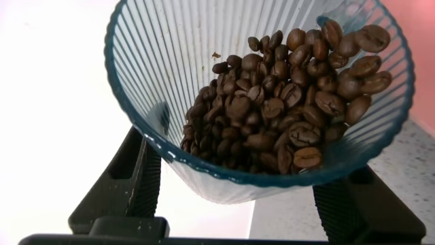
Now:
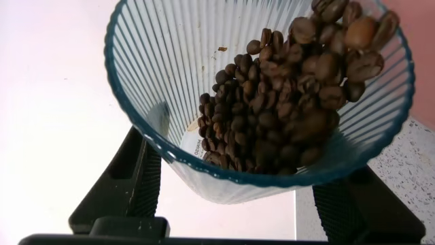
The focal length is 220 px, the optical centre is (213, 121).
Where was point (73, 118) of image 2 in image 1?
[29, 73]
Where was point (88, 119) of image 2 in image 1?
[48, 77]
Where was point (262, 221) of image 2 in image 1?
[219, 210]
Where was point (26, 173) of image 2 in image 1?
out of view
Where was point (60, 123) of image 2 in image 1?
[11, 75]
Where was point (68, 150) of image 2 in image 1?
[18, 108]
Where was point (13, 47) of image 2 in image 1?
out of view
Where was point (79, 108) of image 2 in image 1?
[38, 62]
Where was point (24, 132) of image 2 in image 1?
out of view
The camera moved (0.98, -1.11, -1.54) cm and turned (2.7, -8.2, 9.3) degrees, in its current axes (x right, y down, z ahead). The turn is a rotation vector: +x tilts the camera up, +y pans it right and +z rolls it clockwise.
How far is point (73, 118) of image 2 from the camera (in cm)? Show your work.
Match in image 1: (29, 73)
Lens distortion: small
Corrected for the turn = (29, 73) rotated by (-2.7, 8.2, -9.3) degrees = (74, 113)
Shift in y = 113 − 118 = -5 px, too small to triangulate
Depth ≈ 41.4 cm
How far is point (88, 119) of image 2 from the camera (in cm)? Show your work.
Match in image 1: (48, 77)
Lens distortion: small
Corrected for the turn = (48, 77) rotated by (-2.7, 8.2, -9.3) degrees = (90, 113)
Shift in y = 113 − 119 = -6 px, too small to triangulate
Depth ≈ 41.8 cm
